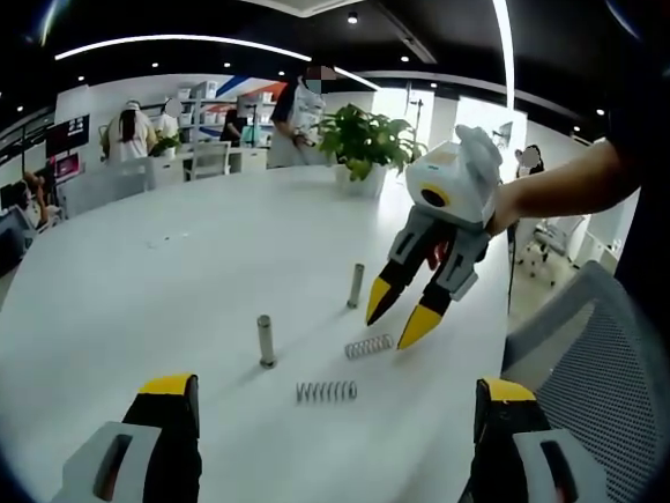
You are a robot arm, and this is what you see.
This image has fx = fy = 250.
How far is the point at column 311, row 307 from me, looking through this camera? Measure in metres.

0.292m

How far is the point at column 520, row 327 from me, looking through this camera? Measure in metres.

0.254m

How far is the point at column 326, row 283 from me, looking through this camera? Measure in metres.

0.338m

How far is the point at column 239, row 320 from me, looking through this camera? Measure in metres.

0.253m

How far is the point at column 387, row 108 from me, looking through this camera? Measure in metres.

4.564m

